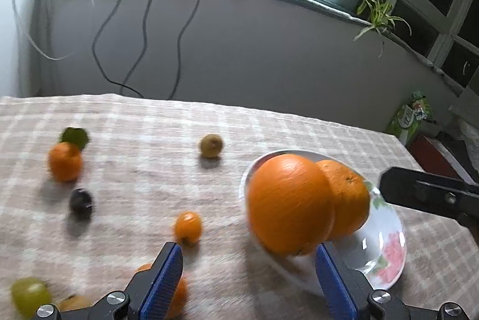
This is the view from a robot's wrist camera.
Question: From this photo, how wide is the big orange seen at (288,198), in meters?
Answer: 0.06

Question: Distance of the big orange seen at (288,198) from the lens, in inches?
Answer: 6

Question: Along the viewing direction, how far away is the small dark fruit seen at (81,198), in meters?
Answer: 0.18

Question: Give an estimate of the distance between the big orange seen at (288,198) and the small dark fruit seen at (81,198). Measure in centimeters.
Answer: 17

